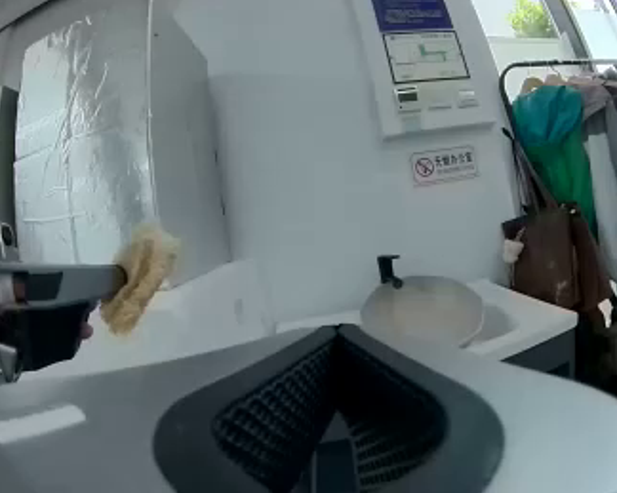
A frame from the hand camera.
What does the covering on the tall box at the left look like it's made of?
Silvery foil
Find the distance between the sink at <423, 311> and the camera. Report lengths in inches. Round it. Return JSON.
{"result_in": 31}
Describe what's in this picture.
A wide-angle view of a white-walled room with a dark gripper in front, a tan fuzzy item at left, a tall silvery box, a basin with a black faucet, and clothes on a rack at right.
Between the sink at <423, 311> and the sponge at <139, 276>, how far is it, in inches? Round it. Return JSON.
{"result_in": 30}
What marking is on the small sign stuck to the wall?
It has a red no-smoking symbol with Chinese characters next to it.
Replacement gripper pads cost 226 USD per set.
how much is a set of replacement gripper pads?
226 USD
